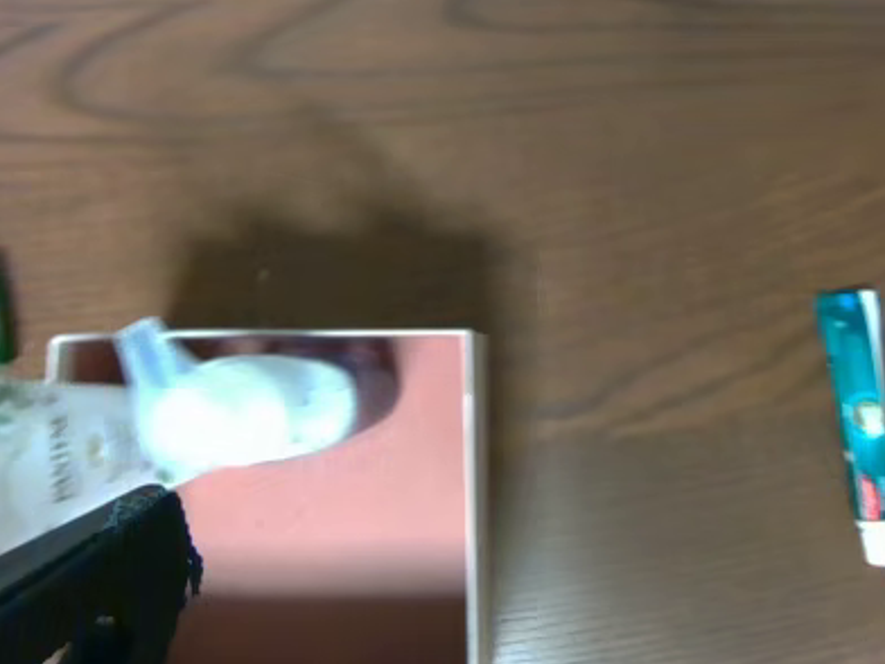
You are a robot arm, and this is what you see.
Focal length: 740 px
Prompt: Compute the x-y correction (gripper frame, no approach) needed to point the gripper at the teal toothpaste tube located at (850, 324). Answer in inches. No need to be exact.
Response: right by 7 in, then down by 5 in

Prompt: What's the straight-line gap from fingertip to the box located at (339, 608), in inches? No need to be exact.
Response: about 14 in

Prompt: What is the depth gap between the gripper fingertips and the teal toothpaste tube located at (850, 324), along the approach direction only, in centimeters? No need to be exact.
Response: about 29 cm

